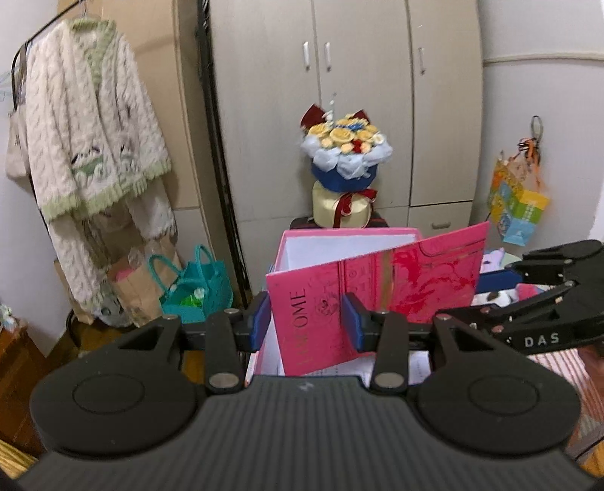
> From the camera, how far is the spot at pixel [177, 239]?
Depth: 124.9 centimetres.
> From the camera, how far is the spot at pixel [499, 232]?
Depth: 80.7 centimetres.
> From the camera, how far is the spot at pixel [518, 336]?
Depth: 11.0 centimetres.
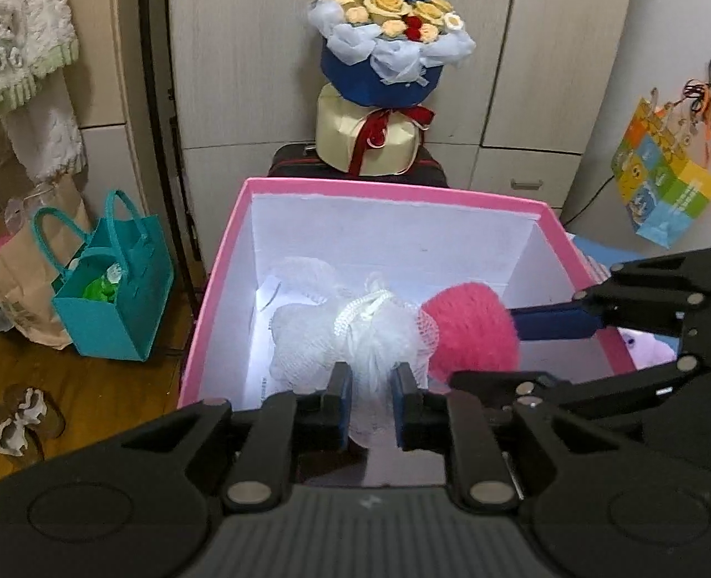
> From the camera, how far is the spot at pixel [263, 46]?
Depth: 71.6 centimetres.
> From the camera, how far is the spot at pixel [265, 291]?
Depth: 31.4 centimetres.
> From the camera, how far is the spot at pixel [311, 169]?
Depth: 76.1 centimetres.
